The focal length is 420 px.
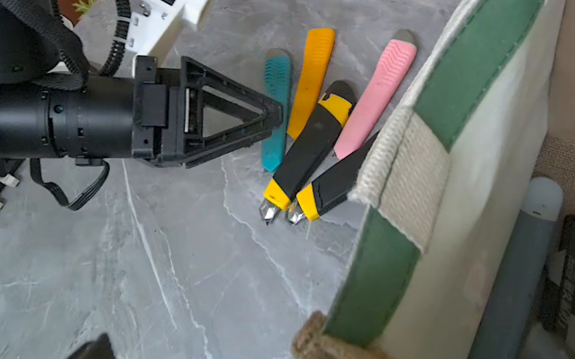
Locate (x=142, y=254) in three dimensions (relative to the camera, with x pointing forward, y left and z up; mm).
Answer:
(454, 148, -68)

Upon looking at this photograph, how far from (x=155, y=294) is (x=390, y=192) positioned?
0.343m

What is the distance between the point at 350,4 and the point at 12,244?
1.607ft

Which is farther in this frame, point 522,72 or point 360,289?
point 522,72

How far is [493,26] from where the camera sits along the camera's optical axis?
0.540 ft

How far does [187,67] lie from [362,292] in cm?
20.0

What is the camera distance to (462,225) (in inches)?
7.87

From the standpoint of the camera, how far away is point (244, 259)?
0.410 m

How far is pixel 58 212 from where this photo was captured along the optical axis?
1.729 ft

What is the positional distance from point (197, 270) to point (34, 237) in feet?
0.762

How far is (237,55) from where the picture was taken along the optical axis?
21.38 inches

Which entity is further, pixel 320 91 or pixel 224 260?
pixel 320 91

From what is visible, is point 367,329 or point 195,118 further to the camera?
point 195,118

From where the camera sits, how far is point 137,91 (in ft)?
0.893

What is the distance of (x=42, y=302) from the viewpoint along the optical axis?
0.472 m

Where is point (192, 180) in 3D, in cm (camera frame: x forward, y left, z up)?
(47.4, 10.3, 0.1)

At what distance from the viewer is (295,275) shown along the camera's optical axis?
385mm

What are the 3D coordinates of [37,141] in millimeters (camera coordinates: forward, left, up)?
(287, 164, 25)

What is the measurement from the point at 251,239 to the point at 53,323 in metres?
0.219

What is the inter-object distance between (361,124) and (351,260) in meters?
0.301

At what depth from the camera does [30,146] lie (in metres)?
0.289

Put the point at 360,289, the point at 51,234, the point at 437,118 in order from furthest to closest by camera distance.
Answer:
the point at 51,234
the point at 437,118
the point at 360,289

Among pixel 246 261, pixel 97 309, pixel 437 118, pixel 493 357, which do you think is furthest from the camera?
pixel 97 309
